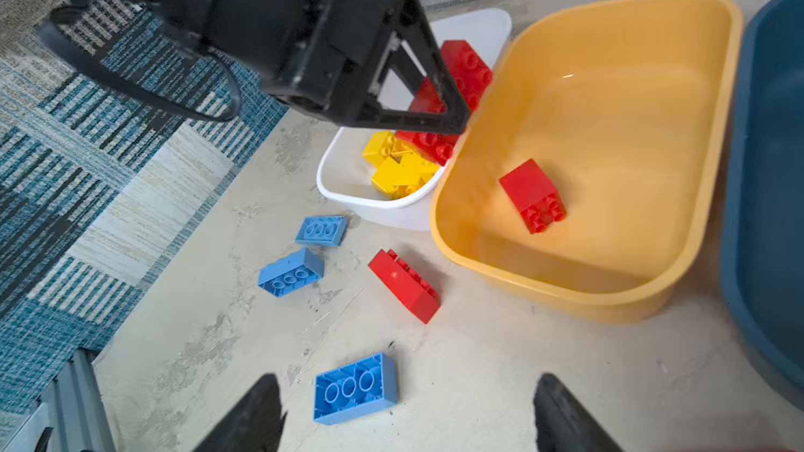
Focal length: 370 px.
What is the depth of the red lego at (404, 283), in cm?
30.8
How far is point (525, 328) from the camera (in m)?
0.261
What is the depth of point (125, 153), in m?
0.582
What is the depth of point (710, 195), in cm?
18.5
